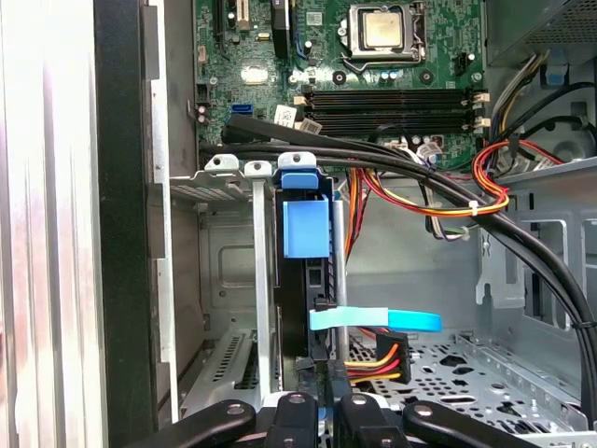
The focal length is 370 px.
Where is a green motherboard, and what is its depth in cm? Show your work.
Pixel: (239, 67)
Edge pixels: (196, 71), (482, 71)
Span in the image = 482 - 196 = 286 px
Real span ≈ 24.4 cm
Distance from the camera = focal length * real span / span in the image = 370 * 24.4 / 286 = 31.6 cm
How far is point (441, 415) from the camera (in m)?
0.098
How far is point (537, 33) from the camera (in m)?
0.269
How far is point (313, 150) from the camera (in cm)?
23.7
